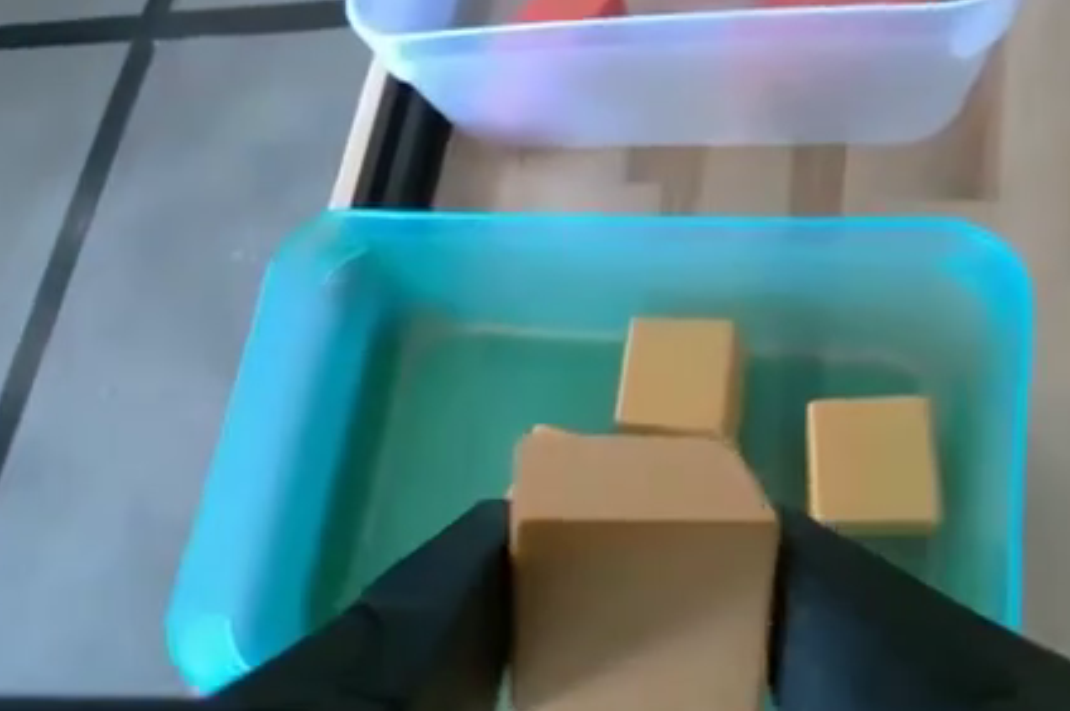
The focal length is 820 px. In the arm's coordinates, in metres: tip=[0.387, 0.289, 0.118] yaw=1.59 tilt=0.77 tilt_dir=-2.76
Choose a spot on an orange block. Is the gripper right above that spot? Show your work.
Orange block: at (642, 598)
Spot straight below the gripper: (643, 542)
Offset right in the picture ~ 0.003 m
Offset up in the picture ~ -0.009 m
Picture right, in the arm's axes = (cos(yaw), sin(yaw)) = (cos(1.59), sin(1.59)) = (-0.019, 1.000)
Picture up, in the arm's axes = (-sin(yaw), cos(yaw)) = (-1.000, -0.019)
Move = offset right * picture right + offset up * picture up = 0.003 * (-0.019, 1.000) + (-0.009) * (-1.000, -0.019) = (0.009, 0.003) m
Goal = tip + move = (0.387, 0.289) + (0.009, 0.003) = (0.396, 0.292) m
Distance to move = sqrt(0.009**2 + 0.003**2) = 0.009 m
Lined up (within 0.02 m)? 0.009 < 0.02, so yes
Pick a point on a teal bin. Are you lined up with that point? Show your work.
Teal bin: at (301, 445)
Spot straight below the gripper: (643, 542)
Offset right in the picture ~ -0.120 m
Offset up in the picture ~ 0.050 m
Picture right, in the arm's axes = (cos(yaw), sin(yaw)) = (cos(1.59), sin(1.59)) = (-0.019, 1.000)
Picture up, in the arm's axes = (-sin(yaw), cos(yaw)) = (-1.000, -0.019)
Move = offset right * picture right + offset up * picture up = -0.120 * (-0.019, 1.000) + 0.050 * (-1.000, -0.019) = (-0.048, -0.121) m
Goal = tip + move = (0.387, 0.289) + (-0.048, -0.121) = (0.339, 0.168) m
Distance to move = sqrt((-0.048)**2 + (-0.121)**2) = 0.130 m
Lined up (within 0.02 m)? 0.130 >= 0.02, so no
